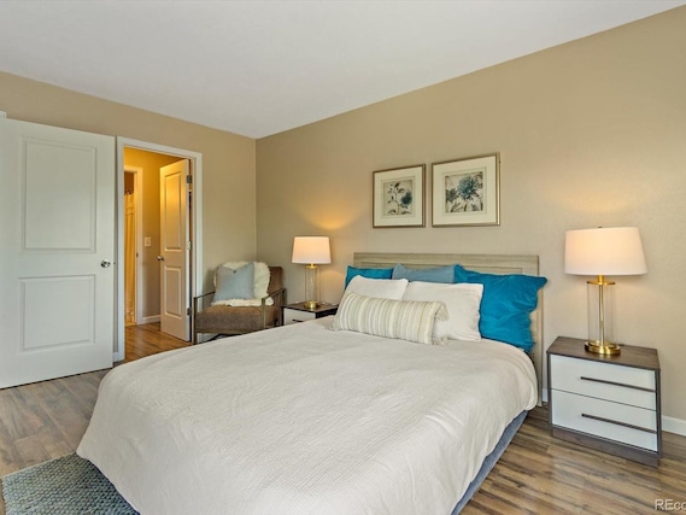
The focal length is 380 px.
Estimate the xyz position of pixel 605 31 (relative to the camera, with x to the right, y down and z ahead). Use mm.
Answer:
(1627, -1395, 2337)

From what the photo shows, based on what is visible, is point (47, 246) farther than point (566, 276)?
Yes

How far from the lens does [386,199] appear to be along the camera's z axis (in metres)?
3.41

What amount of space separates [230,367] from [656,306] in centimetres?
240

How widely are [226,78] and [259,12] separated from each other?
3.21 feet

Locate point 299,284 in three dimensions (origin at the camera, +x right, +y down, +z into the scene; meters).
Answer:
(-0.48, 0.29, 4.22)

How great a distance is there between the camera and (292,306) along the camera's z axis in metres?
3.67

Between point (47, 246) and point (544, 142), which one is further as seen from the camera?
point (47, 246)

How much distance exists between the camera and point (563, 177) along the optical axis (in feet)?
8.20

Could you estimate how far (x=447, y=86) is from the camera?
3036mm

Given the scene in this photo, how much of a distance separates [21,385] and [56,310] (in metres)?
0.60

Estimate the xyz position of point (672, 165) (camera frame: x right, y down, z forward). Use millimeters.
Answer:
(1877, -522, 2148)

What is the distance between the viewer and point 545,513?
60.0 inches

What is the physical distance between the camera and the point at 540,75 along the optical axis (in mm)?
2590

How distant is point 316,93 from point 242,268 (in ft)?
6.39

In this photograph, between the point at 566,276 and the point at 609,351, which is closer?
the point at 609,351

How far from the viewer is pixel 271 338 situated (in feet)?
7.65

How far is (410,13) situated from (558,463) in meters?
2.55

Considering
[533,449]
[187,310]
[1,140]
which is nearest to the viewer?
[533,449]

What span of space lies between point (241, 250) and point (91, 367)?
1.95 metres

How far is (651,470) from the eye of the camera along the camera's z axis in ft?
5.92

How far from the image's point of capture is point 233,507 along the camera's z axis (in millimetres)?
948

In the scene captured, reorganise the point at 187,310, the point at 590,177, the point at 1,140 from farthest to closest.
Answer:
the point at 187,310, the point at 1,140, the point at 590,177
